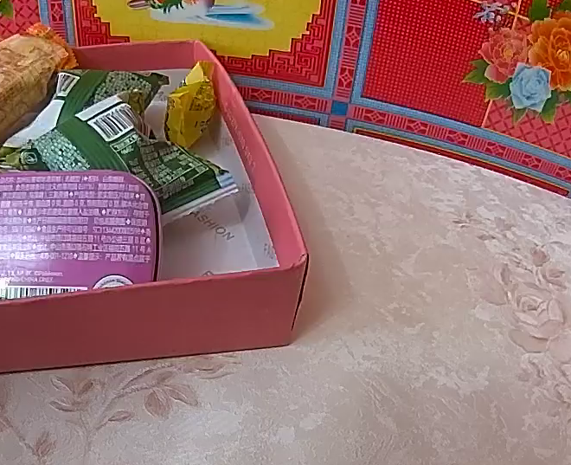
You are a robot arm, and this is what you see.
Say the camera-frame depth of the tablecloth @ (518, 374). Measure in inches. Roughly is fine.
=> The tablecloth @ (518, 374) sits about 6 inches away.
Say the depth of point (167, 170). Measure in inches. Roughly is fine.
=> Point (167, 170) sits about 7 inches away.
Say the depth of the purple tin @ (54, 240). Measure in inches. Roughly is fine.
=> The purple tin @ (54, 240) sits about 5 inches away.
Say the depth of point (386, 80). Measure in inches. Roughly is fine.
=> Point (386, 80) sits about 10 inches away.
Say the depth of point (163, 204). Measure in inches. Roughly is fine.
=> Point (163, 204) sits about 6 inches away.
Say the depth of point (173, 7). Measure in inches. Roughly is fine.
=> Point (173, 7) sits about 9 inches away.
